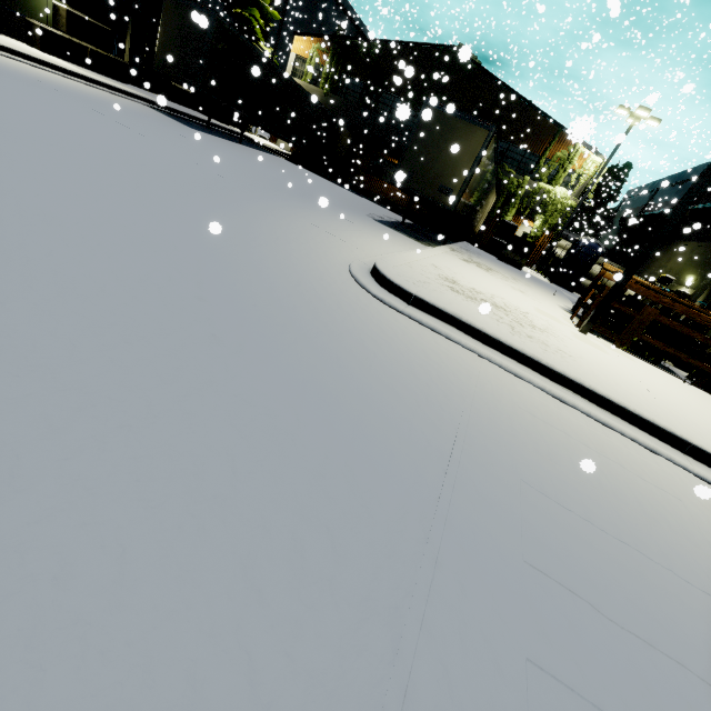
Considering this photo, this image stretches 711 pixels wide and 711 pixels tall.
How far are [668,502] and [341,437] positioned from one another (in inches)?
141

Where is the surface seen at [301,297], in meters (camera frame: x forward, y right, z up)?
(4.36, -0.66, 0.71)

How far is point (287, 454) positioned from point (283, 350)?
3.95ft

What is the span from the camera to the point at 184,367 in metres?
2.46

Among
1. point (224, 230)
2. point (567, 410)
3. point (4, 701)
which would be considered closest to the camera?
point (4, 701)

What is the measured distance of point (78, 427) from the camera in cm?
178

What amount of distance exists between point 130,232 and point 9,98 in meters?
6.53

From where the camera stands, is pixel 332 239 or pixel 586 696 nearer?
pixel 586 696

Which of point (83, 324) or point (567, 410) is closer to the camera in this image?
point (83, 324)

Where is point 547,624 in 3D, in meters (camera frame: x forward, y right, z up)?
(1.88, 1.01, -1.42)

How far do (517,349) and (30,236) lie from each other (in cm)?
572

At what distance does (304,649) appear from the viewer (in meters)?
1.39

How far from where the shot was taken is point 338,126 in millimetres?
25234

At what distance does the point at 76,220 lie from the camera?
146 inches

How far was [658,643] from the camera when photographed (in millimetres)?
2068

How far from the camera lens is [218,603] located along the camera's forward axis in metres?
1.40

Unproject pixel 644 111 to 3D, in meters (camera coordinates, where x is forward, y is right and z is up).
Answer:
(19.64, 15.99, 13.47)

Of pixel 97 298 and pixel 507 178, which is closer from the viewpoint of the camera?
pixel 97 298

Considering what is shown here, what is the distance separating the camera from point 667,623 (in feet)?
7.28

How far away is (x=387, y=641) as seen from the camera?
5.00 ft

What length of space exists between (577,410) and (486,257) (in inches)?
517

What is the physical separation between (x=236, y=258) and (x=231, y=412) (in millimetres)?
2913

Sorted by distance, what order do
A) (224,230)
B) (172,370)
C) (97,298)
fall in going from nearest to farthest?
(172,370) → (97,298) → (224,230)
